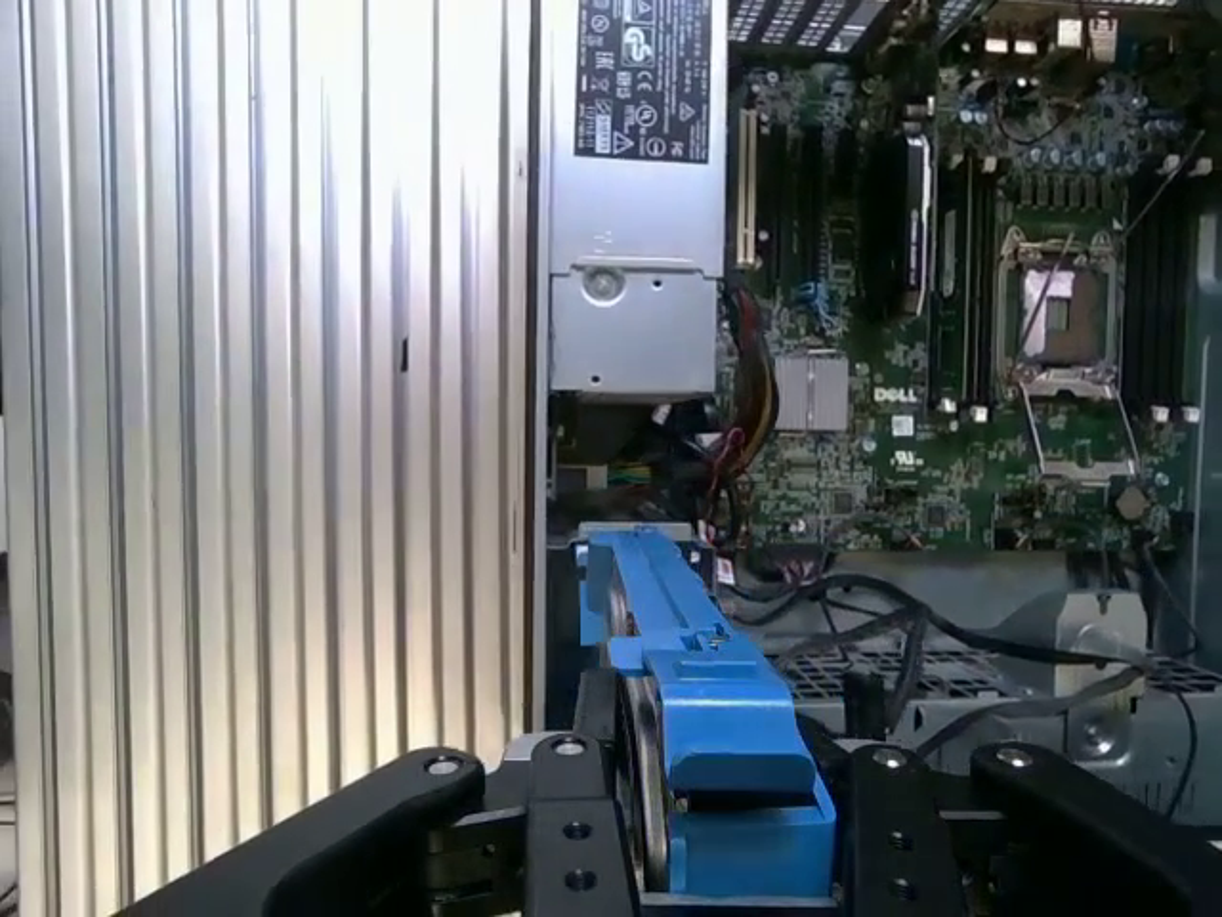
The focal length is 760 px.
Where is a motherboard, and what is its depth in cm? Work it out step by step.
Pixel: (995, 400)
Endpoints: (969, 46), (969, 547)
Size in the image = 547 - 46 = 501 px
True size ≈ 29.6 cm
Depth = focal length × true size / size in the image = 760 × 29.6 / 501 = 44.9 cm
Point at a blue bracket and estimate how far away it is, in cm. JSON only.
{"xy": [732, 740], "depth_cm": 10.2}
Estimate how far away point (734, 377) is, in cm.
38.5
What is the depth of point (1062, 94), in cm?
44.7
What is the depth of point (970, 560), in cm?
46.6
